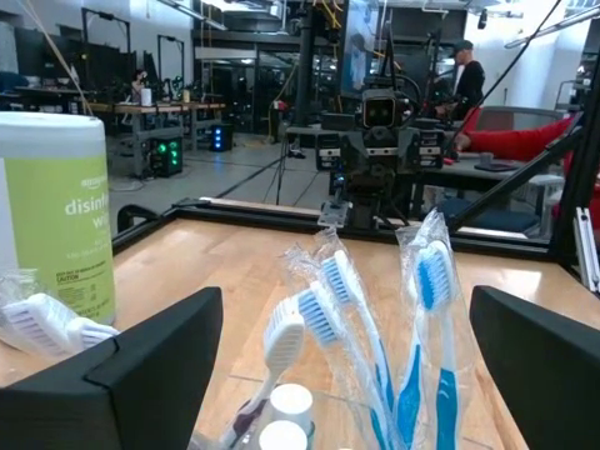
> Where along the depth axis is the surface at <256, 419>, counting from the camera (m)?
It's about 0.21 meters away.
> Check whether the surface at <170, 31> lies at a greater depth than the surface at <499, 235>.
yes
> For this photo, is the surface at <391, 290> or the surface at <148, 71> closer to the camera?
The surface at <391, 290>, it seems.
